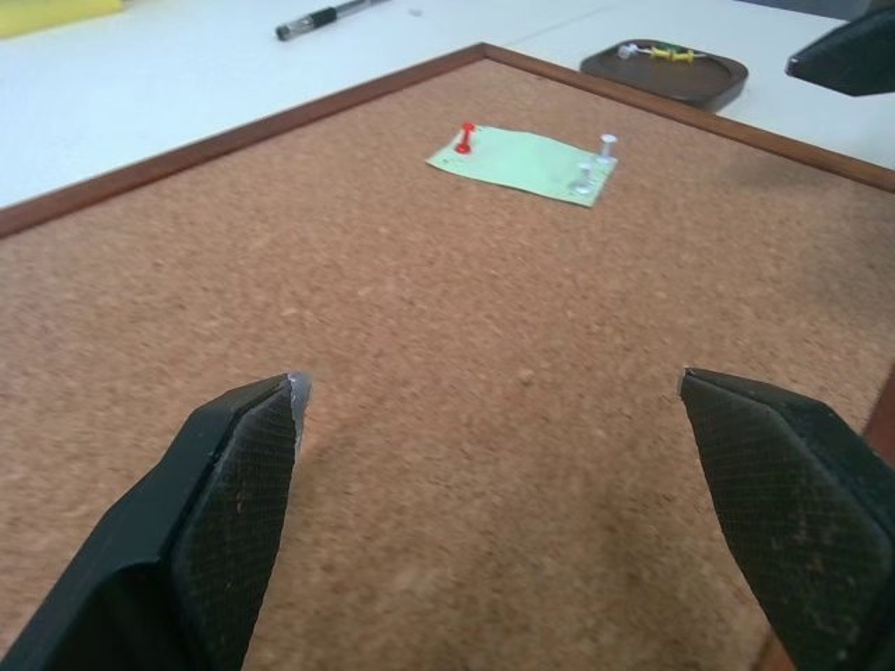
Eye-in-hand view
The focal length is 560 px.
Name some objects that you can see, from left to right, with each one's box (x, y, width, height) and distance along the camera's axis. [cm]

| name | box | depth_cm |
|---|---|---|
| cork board | [0, 60, 895, 611] | 13.5 |
| green paper note | [428, 126, 189, 81] | 24.7 |
| white push pin | [571, 161, 23, 33] | 23.4 |
| brown tray | [580, 39, 168, 73] | 33.4 |
| white push pin | [597, 134, 21, 30] | 24.3 |

